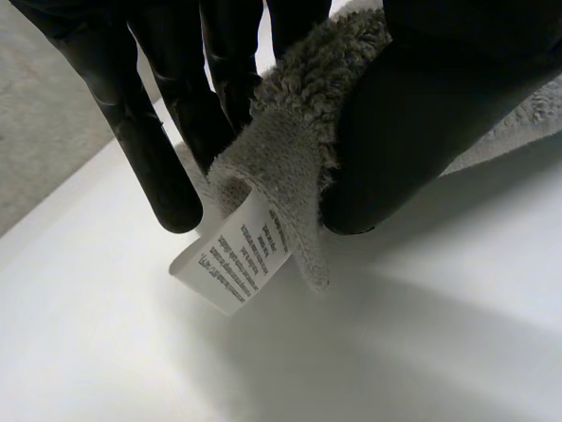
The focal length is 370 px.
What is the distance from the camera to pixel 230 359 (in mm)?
159

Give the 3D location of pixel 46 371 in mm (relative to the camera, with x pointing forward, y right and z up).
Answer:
(228, -145, -99)

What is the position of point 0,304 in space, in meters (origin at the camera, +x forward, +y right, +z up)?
(0.350, -0.265, -0.089)

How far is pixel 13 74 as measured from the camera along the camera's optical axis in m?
0.539

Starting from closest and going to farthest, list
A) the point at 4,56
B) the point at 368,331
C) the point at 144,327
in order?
the point at 368,331
the point at 144,327
the point at 4,56

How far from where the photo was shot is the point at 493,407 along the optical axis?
0.100 meters

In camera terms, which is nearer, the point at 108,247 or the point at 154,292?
the point at 154,292

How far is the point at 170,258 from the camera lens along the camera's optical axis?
0.247m

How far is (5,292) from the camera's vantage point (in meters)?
0.369

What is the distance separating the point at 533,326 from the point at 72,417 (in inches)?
8.24

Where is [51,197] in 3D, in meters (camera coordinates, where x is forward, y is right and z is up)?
(0.565, -0.348, 0.020)

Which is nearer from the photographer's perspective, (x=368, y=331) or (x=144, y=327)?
(x=368, y=331)

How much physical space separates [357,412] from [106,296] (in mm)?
200

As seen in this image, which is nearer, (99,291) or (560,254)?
(560,254)

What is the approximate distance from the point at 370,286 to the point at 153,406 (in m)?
0.110

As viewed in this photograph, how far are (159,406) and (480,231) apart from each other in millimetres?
153

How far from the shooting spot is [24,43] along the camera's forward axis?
541 millimetres

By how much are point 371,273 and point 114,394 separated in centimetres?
14.0

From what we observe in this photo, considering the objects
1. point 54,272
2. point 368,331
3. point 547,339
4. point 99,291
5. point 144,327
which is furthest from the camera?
point 54,272

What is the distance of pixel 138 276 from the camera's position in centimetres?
25.1

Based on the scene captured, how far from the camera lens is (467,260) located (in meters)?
0.135

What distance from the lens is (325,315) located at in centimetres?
15.0

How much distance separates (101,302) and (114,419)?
100 millimetres
